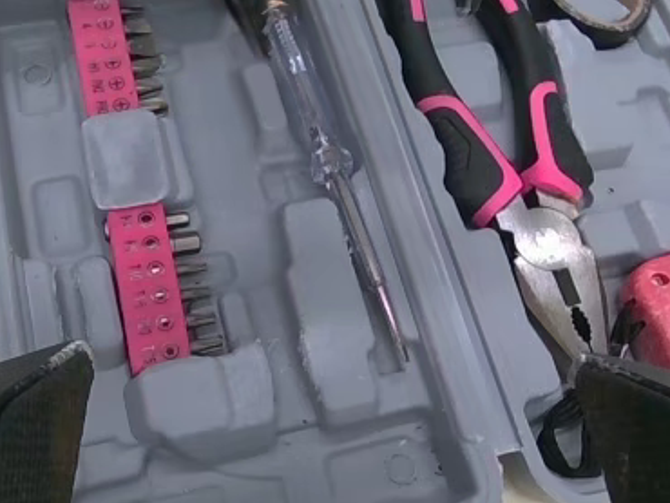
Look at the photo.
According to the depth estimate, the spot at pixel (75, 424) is 3.5 inches from the camera.
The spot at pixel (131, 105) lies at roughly 8.5 inches from the camera.
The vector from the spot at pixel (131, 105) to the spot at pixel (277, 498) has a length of 4.9 inches.
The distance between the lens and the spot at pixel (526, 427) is 7.4 inches.
